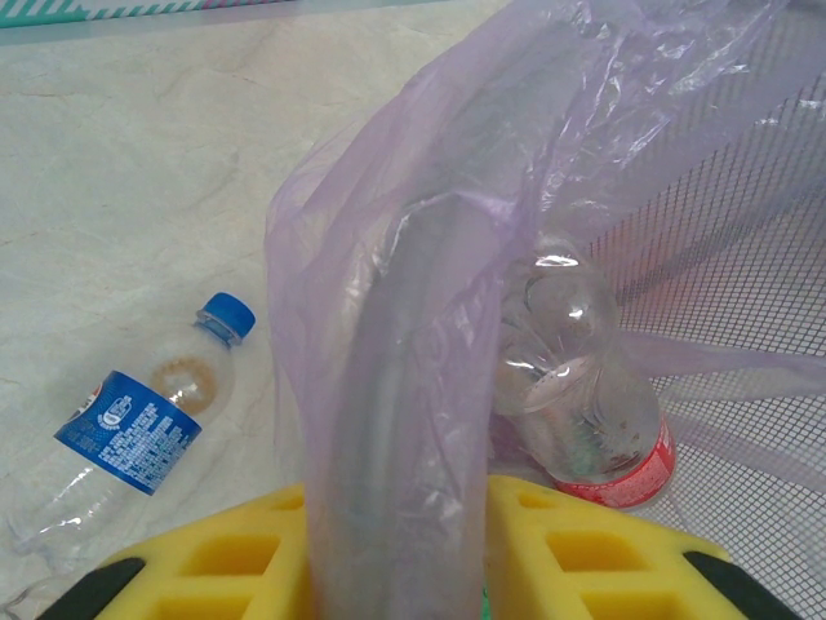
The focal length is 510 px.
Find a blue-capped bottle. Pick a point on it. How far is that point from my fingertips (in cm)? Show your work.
Where the fingertips would meet: pixel (409, 503), depth ≈ 9.3 cm
Blue-capped bottle: pixel (121, 442), depth ≈ 24.3 cm
Forward = object depth − fingertip depth = 24.3 − 9.3 = 15.0 cm
Right of the fingertips ≈ -13.8 cm
Down from the fingertips ≈ 2.8 cm
Distance = √(forward² + right² + down²) = √(15.0² + (-13.8)² + 2.8²) = 20.6 cm
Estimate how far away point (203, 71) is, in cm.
38.3
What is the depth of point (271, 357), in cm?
33.4
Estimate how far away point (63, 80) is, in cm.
34.8
